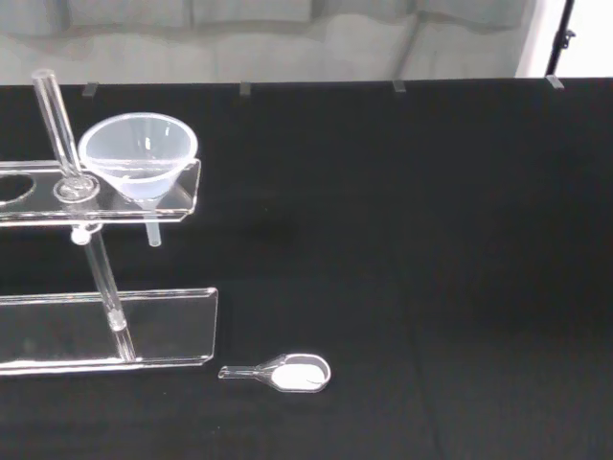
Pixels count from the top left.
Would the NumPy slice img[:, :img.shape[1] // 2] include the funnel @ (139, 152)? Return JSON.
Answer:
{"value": "yes"}
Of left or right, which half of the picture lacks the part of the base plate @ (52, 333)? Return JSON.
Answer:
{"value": "right"}
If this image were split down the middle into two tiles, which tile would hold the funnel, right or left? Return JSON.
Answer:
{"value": "left"}
